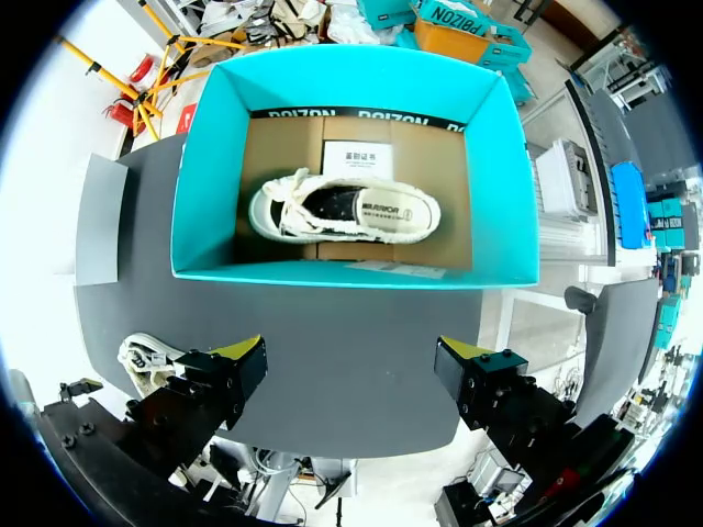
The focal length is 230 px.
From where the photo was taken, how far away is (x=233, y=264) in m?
0.327

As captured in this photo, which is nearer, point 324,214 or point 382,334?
point 324,214

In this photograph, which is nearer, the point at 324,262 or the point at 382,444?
the point at 324,262

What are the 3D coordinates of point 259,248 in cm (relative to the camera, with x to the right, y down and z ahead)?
(-14.3, -1.8, 34.3)

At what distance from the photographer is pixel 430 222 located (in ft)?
0.997

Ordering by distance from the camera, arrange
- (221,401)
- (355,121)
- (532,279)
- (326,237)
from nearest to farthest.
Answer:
(221,401) < (532,279) < (326,237) < (355,121)

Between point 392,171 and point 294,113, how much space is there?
194 millimetres

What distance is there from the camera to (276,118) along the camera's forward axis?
339 mm

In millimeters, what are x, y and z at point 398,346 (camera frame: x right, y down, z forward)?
(76, 140, 353)

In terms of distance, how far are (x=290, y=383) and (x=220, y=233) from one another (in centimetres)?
27.3

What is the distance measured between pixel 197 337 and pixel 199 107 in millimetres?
385

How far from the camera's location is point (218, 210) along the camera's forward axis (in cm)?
28.2

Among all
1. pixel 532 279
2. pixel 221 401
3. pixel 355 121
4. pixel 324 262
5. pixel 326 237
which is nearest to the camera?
pixel 221 401

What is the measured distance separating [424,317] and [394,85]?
0.359m

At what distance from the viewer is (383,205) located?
1.004 feet

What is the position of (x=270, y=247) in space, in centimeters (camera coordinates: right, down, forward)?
(-12.5, -1.9, 34.4)

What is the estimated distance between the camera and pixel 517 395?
0.053 m

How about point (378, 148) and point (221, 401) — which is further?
point (378, 148)

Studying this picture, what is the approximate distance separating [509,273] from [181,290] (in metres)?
0.532

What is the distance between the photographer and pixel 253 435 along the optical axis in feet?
1.160

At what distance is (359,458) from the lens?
357 mm

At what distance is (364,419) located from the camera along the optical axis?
355 millimetres

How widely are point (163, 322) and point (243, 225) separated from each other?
0.932 ft
